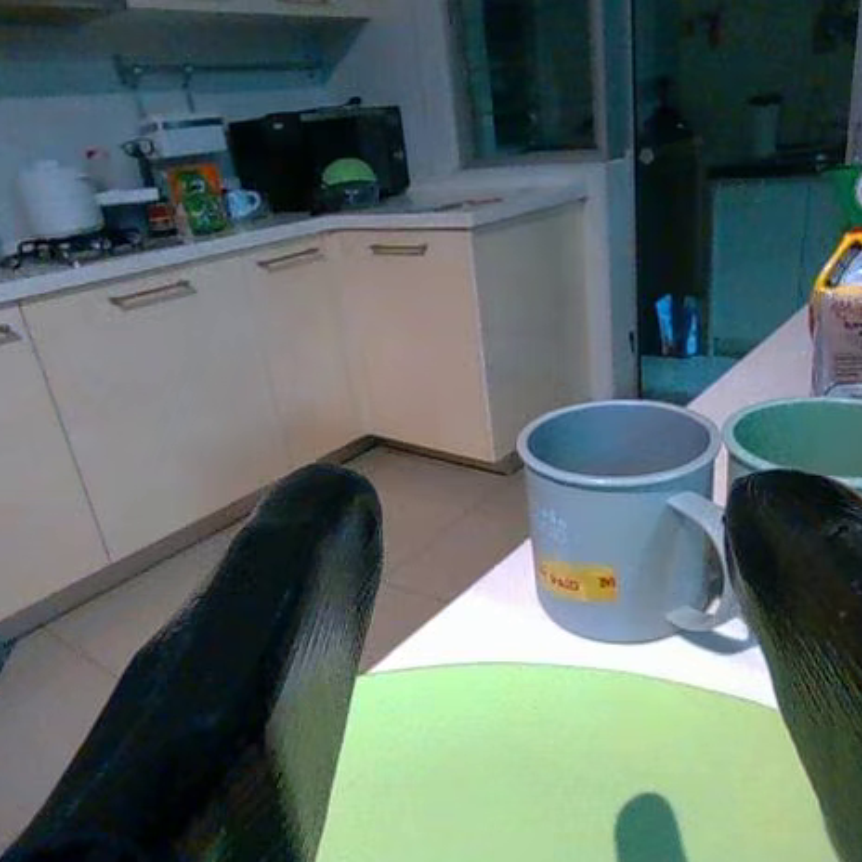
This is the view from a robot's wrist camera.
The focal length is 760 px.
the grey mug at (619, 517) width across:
6.6 centimeters
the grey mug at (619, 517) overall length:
10.7 centimeters
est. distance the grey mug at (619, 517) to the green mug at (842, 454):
11.5 centimeters
